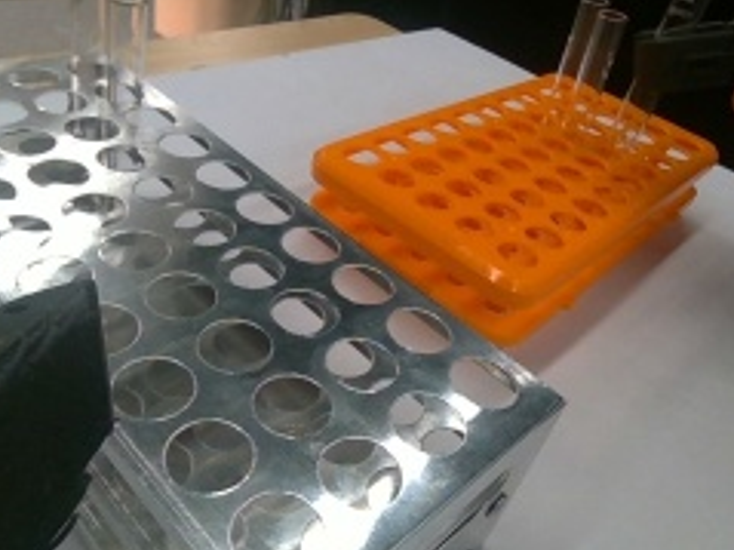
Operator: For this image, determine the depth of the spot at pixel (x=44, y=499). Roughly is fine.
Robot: The spot at pixel (x=44, y=499) lies at roughly 3 inches from the camera.
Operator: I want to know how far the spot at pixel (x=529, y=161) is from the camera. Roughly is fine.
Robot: From where the picture was taken, the spot at pixel (x=529, y=161) is about 14 inches away.
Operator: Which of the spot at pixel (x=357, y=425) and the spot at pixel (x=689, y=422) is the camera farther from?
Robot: Given the spot at pixel (x=357, y=425) and the spot at pixel (x=689, y=422), the farther one from the lens is the spot at pixel (x=689, y=422).
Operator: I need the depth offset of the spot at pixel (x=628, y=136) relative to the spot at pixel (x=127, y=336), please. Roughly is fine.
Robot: The distance from the camera to the spot at pixel (x=628, y=136) minus the distance to the spot at pixel (x=127, y=336) comes out to 9 inches.
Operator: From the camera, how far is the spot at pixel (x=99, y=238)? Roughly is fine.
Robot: The picture puts the spot at pixel (x=99, y=238) at a depth of 8 inches.
